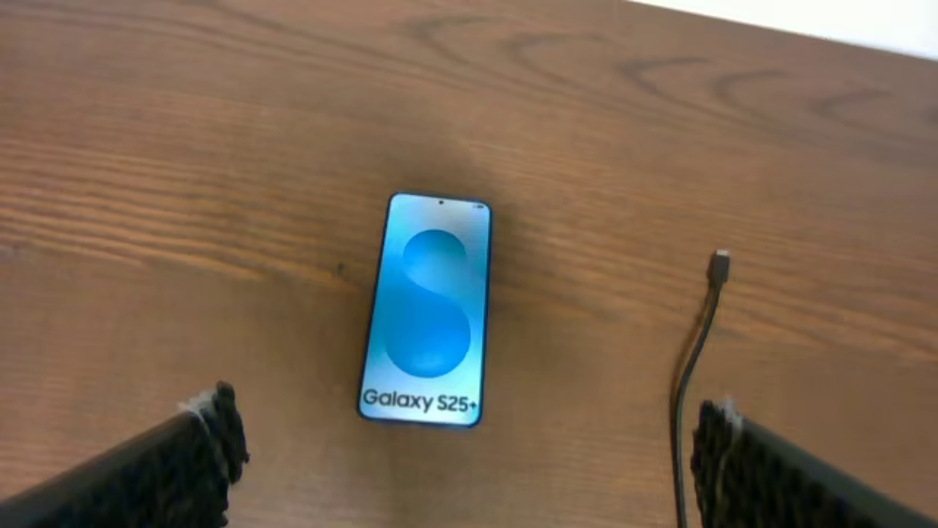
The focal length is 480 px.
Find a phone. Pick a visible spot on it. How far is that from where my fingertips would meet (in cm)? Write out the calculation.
Where the fingertips would meet: at (467, 433), depth ≈ 9.5 cm
Phone: at (425, 349), depth ≈ 29.9 cm
Ahead = object depth − fingertip depth = 29.9 − 9.5 = 20.4 cm
Right of the fingertips ≈ -2.8 cm
Down from the fingertips ≈ 2.0 cm
Total distance = √(ahead² + right² + down²) = √(20.4² + (-2.8)² + 2.0²) = 20.7 cm
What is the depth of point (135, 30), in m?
0.378
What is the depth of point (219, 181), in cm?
33.5
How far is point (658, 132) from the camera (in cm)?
41.3
